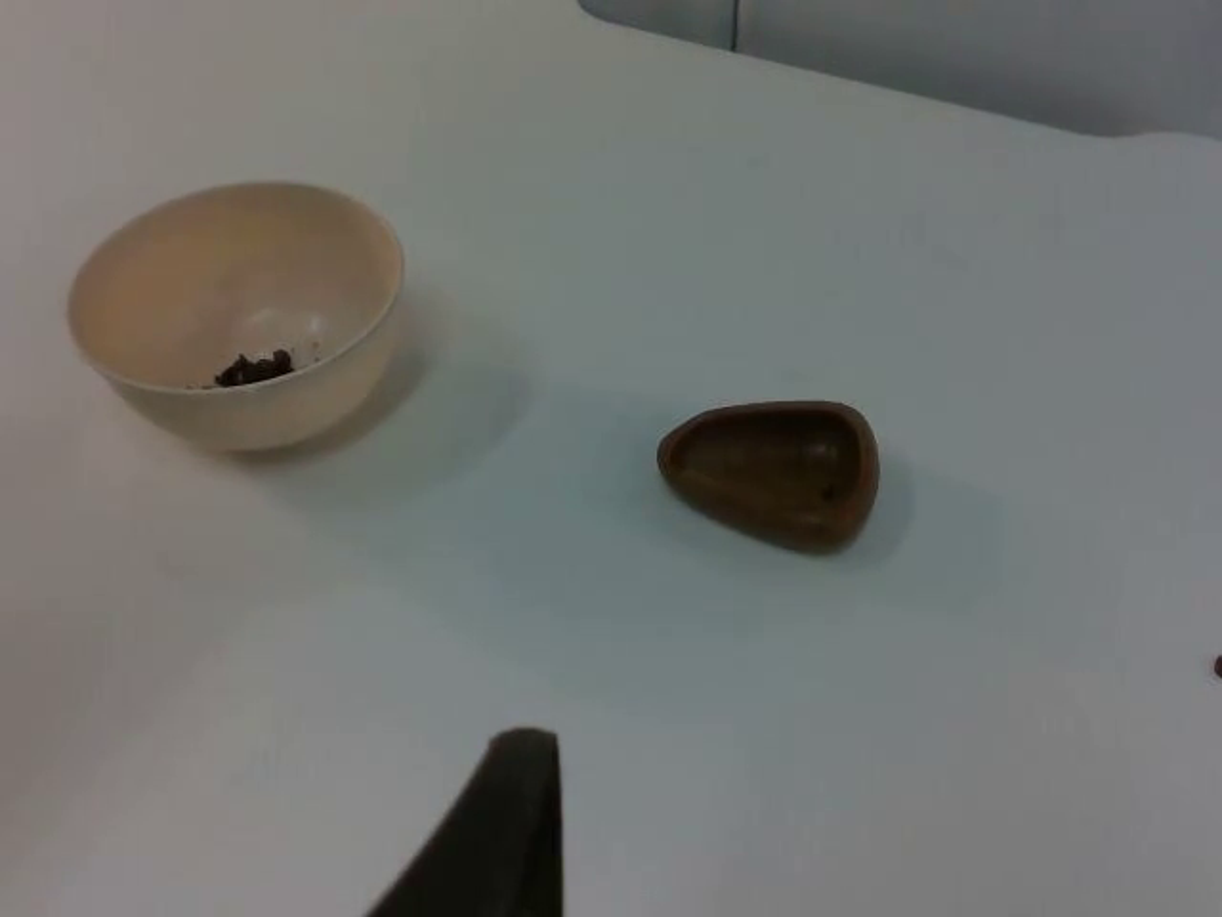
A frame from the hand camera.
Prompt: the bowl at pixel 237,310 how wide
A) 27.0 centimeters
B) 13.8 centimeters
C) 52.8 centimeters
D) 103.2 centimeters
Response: B)

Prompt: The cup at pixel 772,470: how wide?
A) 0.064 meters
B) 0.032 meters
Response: A)

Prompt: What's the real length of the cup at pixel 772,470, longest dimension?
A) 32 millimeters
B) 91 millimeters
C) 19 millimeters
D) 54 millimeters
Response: B)

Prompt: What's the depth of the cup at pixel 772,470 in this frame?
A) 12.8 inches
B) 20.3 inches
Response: B)

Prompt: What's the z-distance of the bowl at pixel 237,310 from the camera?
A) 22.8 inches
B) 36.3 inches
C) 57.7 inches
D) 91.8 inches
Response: A)

